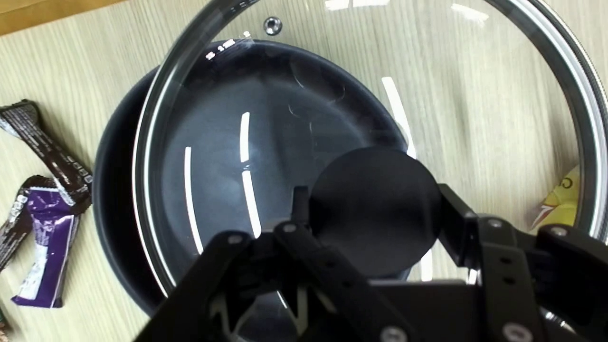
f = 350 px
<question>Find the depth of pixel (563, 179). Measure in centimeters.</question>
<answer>~31.1 centimeters</answer>
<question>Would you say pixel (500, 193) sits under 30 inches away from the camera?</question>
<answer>yes</answer>
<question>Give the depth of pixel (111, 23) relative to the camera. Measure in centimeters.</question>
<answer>~33.0 centimeters</answer>
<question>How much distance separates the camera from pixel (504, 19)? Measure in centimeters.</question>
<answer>~29.1 centimeters</answer>
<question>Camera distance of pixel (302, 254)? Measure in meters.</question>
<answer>~0.100 meters</answer>
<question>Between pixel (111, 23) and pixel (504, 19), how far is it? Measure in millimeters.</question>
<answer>~354 millimeters</answer>
